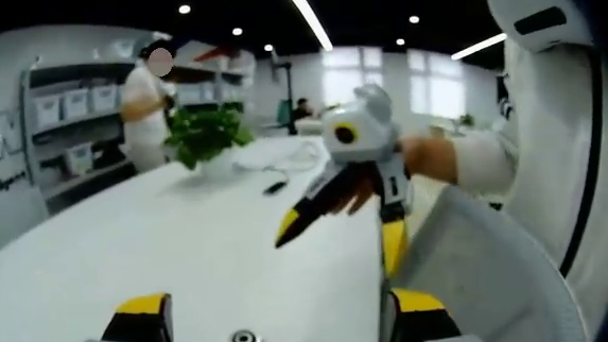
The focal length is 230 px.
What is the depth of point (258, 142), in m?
1.751
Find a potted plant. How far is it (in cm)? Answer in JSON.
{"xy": [203, 136], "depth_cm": 78.3}
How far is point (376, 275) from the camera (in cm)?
34.3
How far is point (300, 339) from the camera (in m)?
0.246
